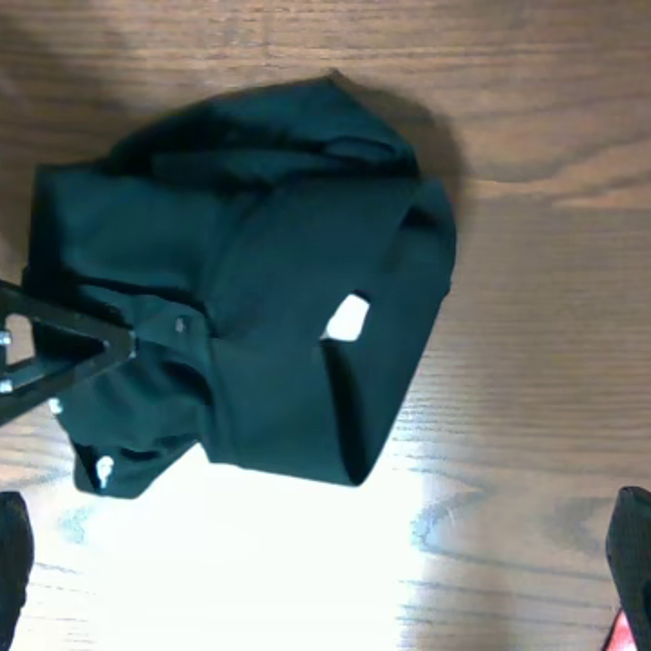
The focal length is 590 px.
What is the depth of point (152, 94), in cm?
35.0
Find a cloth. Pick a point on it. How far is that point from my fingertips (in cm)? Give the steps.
Where the fingertips would meet: at (313, 538), depth ≈ 9.5 cm
Cloth: at (257, 214), depth ≈ 31.8 cm
Forward = object depth - fingertip depth = 31.8 - 9.5 = 22.3 cm
Right of the fingertips ≈ -3.0 cm
Down from the fingertips ≈ -9.4 cm
Straight-line distance = √(forward² + right² + down²) = √(22.3² + (-3.0)² + (-9.4)²) = 24.4 cm
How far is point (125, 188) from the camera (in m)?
0.313
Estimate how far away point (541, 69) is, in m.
0.329
